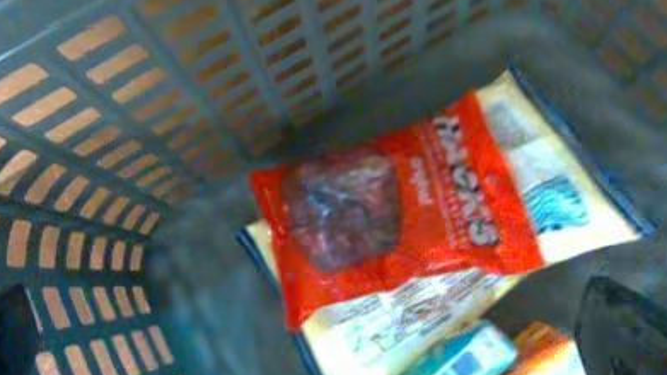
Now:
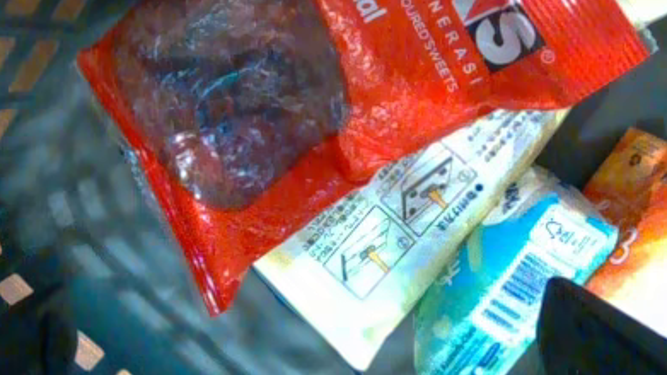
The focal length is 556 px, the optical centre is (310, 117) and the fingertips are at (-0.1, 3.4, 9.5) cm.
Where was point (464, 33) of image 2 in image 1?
[465, 223]
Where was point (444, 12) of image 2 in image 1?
[457, 211]
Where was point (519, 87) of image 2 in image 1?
[484, 258]
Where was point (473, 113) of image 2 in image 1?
[458, 264]
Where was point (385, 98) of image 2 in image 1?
[418, 243]
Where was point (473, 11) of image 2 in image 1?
[470, 215]
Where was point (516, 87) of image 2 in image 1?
[482, 257]
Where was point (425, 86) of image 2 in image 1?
[440, 242]
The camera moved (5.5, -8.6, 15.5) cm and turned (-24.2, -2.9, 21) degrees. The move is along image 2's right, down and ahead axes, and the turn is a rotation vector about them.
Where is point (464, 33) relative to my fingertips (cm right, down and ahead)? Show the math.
Match in image 1: (465, 223)
Lens distortion: small
With the camera's turn undone = (465, 223) rotated by (24.2, 2.9, -21) degrees = (486, -83)
Shift in y = -83 - 33 = -116 px
Pixels from centre = -83 - 117 = -200 px
Depth = (focal length · move down - pixels from centre · move ahead) / shift = (556 · (-8.6) - (-200) · 15.5) / (-116) = (-4781.6 - (-3100)) / (-116) = -1681.6 / (-116) = 14.5 cm
Right of the camera = (x - centre x) · depth / focal length = (464 - 310) · 14.5 / 556 = 4.0 cm
Down from the camera = (y - centre y) · depth / focal length = (33 - 117) · 14.5 / 556 = -2.2 cm
From the fingertips = (right, down, depth) - fingertips = (4.0, -2.2, 14.5) - (-0.1, 3.4, 9.5) = (4.1, -5.6, 5.0) cm
Between the fingers? no
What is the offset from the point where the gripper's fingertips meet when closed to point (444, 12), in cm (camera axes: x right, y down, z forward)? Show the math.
Match in image 1: (457, 211)
Lens distortion: small
With the camera's turn undone = (457, 211) rotated by (24.2, 2.9, -21) degrees = (475, -92)
Shift in y = -92 - 12 = -104 px
Pixels from centre = -92 - 117 = -209 px
Depth = (focal length · move down - pixels from centre · move ahead) / shift = (556 · (-8.6) - (-209) · 15.5) / (-104) = (-4781.6 - (-3239.5)) / (-104) = -1542.1 / (-104) = 14.8 cm
Right of the camera = (x - centre x) · depth / focal length = (444 - 310) · 14.8 / 556 = 3.6 cm
Down from the camera = (y - centre y) · depth / focal length = (12 - 117) · 14.8 / 556 = -2.8 cm
From the fingertips = (right, down, depth) - fingertips = (3.6, -2.8, 14.8) - (-0.1, 3.4, 9.5) = (3.7, -6.2, 5.3) cm
Between the fingers? no
